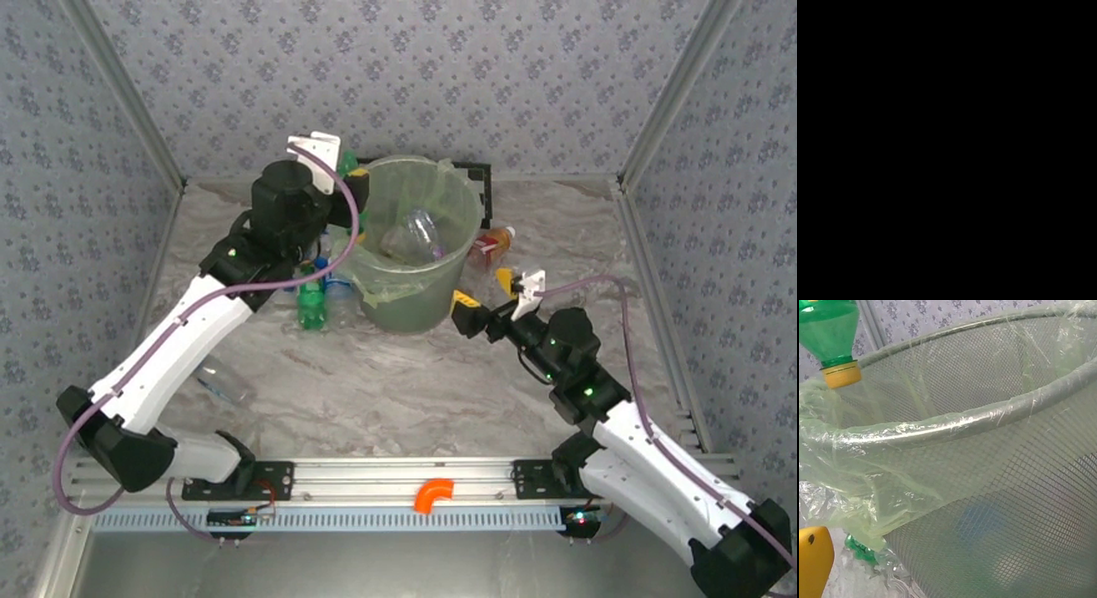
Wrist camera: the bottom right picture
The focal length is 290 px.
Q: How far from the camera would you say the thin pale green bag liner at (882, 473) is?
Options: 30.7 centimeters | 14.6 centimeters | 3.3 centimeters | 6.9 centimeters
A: 14.6 centimeters
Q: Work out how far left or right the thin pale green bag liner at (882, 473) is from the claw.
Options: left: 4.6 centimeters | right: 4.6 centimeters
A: left: 4.6 centimeters
